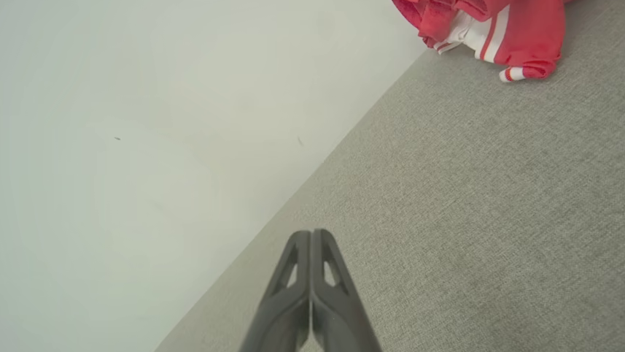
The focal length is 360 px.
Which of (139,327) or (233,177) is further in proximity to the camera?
(139,327)

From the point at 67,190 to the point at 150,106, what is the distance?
23.6 centimetres

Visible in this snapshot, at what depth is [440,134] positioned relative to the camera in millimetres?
306

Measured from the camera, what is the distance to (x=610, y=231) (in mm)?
151

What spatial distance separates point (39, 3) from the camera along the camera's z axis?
54.4cm

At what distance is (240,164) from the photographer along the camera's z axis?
0.648 metres

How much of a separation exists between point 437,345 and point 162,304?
2.414ft

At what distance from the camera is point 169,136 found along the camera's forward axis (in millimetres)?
626

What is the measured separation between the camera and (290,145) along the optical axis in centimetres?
63.9

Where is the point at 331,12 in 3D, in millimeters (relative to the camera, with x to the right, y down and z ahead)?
(27, -237, 563)

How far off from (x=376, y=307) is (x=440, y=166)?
12.1cm

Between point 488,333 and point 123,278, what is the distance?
0.764m

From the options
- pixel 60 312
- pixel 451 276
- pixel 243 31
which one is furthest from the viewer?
pixel 60 312

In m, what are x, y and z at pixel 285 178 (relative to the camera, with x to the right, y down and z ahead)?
(-0.051, 0.005, 0.662)

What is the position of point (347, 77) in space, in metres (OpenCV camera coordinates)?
(0.055, -0.155, 0.599)

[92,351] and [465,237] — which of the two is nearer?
[465,237]

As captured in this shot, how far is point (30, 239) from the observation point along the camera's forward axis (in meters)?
0.693

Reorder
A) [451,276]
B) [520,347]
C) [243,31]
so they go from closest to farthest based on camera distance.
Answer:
[520,347], [451,276], [243,31]

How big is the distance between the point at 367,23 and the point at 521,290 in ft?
1.618

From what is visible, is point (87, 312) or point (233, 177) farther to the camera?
point (87, 312)

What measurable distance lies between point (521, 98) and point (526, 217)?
104 millimetres

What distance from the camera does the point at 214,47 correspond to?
0.576 m

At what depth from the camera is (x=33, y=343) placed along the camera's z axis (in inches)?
31.44
